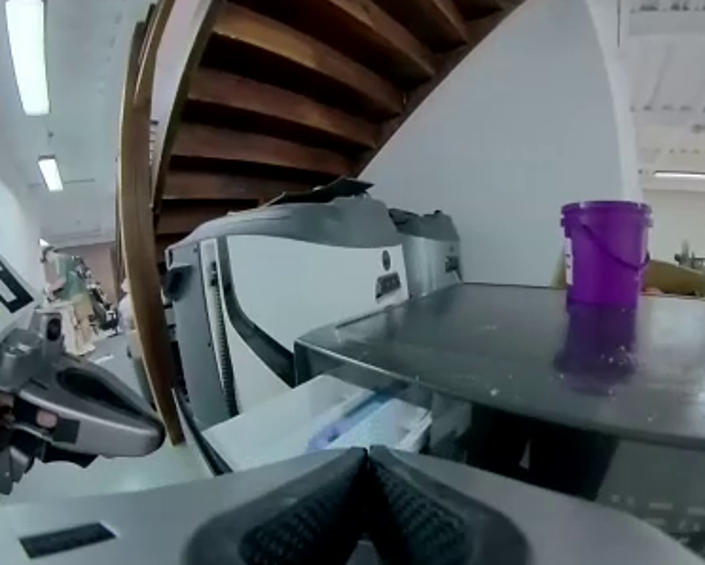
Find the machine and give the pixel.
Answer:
(660,376)

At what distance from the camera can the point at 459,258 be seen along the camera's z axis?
4.565 ft

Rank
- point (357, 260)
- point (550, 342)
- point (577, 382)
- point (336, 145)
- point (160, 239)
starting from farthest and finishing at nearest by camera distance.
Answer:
1. point (336, 145)
2. point (160, 239)
3. point (357, 260)
4. point (550, 342)
5. point (577, 382)

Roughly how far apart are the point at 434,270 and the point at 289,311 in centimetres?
80.6

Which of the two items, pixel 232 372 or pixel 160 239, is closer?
pixel 232 372

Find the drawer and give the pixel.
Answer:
[338,419]

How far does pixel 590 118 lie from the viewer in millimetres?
1061

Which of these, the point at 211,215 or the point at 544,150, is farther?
the point at 211,215

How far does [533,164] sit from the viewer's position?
1282 millimetres

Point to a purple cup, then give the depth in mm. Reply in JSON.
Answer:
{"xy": [605, 255], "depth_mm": 367}

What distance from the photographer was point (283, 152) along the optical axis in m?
1.568

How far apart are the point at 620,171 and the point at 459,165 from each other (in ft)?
2.815

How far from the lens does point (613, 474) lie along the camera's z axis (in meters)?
0.113

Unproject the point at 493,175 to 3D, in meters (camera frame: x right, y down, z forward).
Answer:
(0.761, -0.600, 1.420)

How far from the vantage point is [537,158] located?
1.265 metres

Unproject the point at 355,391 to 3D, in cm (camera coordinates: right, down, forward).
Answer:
(0.2, 11.5, 28.7)

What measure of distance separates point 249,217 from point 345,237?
0.767 feet

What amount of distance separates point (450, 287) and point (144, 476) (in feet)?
5.154

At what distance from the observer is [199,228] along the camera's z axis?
2.468ft

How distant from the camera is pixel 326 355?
29.5 centimetres
